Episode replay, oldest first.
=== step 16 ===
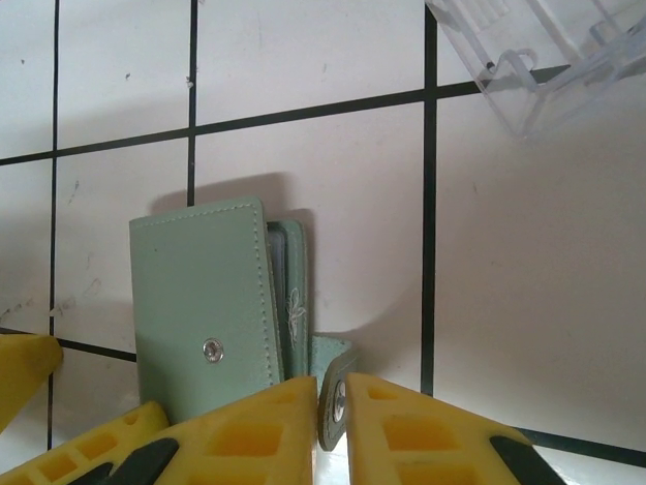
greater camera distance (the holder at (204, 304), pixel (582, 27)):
the holder at (204, 304)
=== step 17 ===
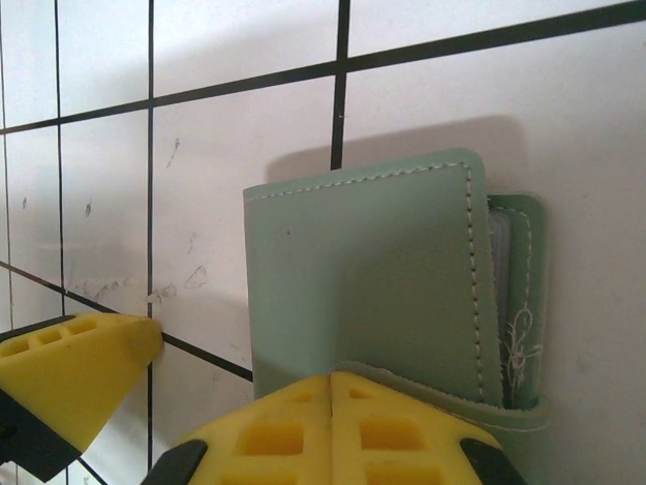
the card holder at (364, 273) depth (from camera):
9.4 cm
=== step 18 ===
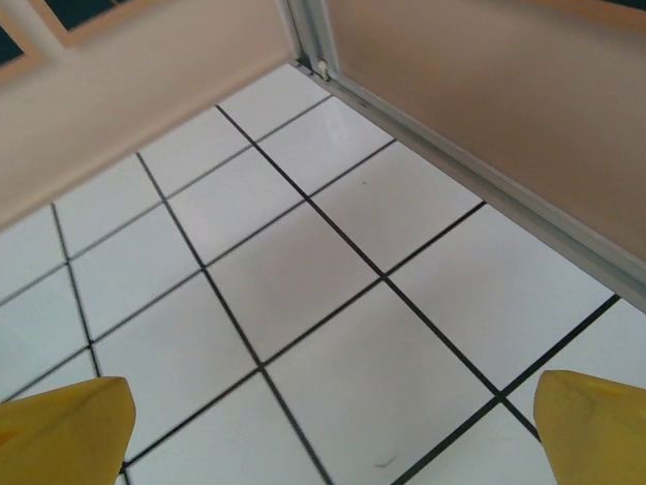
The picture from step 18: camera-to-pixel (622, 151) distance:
24.3 cm
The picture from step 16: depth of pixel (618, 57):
10.5 cm
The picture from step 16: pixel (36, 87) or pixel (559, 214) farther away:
pixel (36, 87)
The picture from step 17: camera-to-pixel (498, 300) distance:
8.7 cm
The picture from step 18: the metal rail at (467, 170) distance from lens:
33.4 cm
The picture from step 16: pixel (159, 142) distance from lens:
18.1 cm
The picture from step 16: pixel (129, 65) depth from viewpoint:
19.1 cm
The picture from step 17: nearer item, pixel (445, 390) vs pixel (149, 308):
pixel (445, 390)
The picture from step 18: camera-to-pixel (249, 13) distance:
45.5 cm
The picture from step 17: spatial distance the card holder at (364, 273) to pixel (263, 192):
3.9 cm
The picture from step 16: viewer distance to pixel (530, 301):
11.4 cm
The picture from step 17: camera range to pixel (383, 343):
9.2 cm
